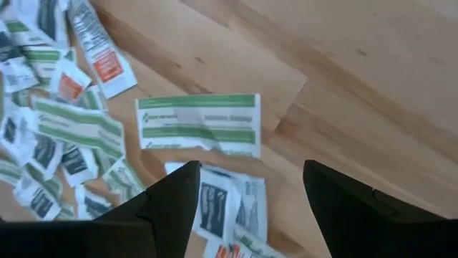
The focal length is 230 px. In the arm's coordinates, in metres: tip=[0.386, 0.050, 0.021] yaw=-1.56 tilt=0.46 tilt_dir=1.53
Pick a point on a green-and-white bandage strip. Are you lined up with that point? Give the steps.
Green-and-white bandage strip: at (199, 123)
Spot straight below the gripper: (270, 149)
Error right in the picture ≈ -0.045 m
Error up in the picture ≈ 0.010 m
Picture right, in the arm's axes = (cos(yaw), sin(yaw)) = (cos(-1.56), sin(-1.56)) = (0.011, -1.000)
Picture up, in the arm's axes = (-sin(yaw), cos(yaw)) = (1.000, 0.011)
Move = error right × picture right + error up × picture up = -0.045 × (0.011, -1.000) + 0.010 × (1.000, 0.011) = (0.010, 0.045) m
Goal = tip + move = (0.386, 0.050) + (0.010, 0.045) = (0.396, 0.095) m
Distance to move = √(0.010² + 0.045²) = 0.046 m
Lined up (within 0.02 m)? 0.046 ≥ 0.02, so no
